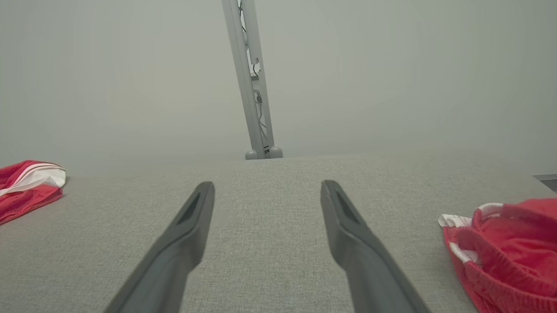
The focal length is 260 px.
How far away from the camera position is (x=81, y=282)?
10.51 inches

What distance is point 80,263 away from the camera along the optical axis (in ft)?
0.953

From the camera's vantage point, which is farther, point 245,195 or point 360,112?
point 360,112

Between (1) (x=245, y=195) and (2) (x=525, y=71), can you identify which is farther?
(2) (x=525, y=71)

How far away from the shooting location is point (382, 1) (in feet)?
2.002

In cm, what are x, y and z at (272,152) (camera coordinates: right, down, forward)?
(-2.2, -1.2, 81.7)

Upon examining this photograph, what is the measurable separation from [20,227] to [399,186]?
562mm

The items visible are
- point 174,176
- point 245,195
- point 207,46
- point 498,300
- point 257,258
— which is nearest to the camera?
point 498,300

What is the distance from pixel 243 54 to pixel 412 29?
421mm

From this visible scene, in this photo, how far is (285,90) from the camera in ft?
2.385

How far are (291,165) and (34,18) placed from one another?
31.59 inches

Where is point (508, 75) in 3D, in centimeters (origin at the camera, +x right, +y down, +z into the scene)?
(58.3, -20.6, 67.6)

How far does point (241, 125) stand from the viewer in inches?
30.27

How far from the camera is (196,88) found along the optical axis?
0.717 metres

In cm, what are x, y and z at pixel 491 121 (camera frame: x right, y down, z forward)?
(58.3, -9.7, 74.0)

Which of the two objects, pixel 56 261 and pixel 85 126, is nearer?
pixel 56 261

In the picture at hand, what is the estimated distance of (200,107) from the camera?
2.438ft

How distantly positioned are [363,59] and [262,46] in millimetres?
263

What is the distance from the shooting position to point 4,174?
0.466 m

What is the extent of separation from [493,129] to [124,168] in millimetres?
1128

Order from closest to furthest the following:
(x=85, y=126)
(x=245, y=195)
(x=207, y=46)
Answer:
(x=245, y=195) → (x=207, y=46) → (x=85, y=126)

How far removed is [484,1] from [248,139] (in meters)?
0.674

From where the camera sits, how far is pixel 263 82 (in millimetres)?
716
